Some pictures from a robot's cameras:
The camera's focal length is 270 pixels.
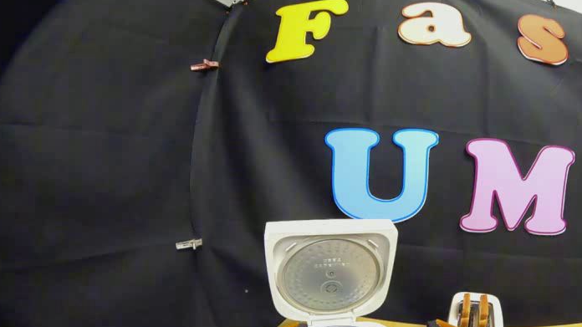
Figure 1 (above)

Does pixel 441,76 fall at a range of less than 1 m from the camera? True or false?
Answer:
true
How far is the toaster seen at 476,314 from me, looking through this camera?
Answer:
Maybe 0.366 m.
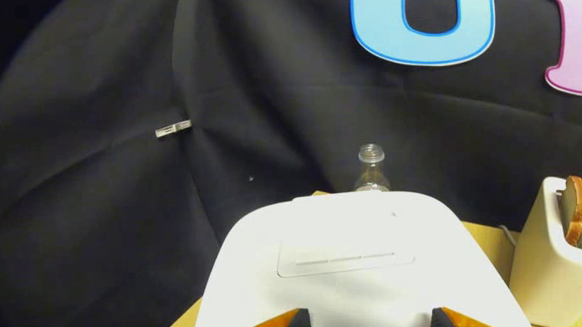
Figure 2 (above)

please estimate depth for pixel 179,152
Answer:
About 0.735 m from the camera.
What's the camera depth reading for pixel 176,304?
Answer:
I'd say 0.728 m.
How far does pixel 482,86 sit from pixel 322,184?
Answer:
About 0.432 m, straight-line.
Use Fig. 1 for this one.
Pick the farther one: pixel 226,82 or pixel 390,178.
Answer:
Looks like pixel 226,82.
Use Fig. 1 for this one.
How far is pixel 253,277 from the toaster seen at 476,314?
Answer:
I'd say 0.712 m.
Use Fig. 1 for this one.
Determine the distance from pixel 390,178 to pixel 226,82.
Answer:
My estimate is 0.695 m.
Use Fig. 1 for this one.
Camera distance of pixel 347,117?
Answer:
It's 0.772 m away.
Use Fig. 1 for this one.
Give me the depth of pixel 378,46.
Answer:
Somewhere near 0.740 m.
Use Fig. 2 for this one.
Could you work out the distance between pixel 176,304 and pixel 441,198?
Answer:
Approximately 0.882 m.
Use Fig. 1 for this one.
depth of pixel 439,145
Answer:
It's 0.654 m away.
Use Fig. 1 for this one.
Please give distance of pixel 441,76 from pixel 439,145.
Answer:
~0.241 m
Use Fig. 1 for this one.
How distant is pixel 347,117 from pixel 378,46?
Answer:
Straight line: 0.286 m.
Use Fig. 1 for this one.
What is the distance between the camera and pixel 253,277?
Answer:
I'd say 0.850 m.
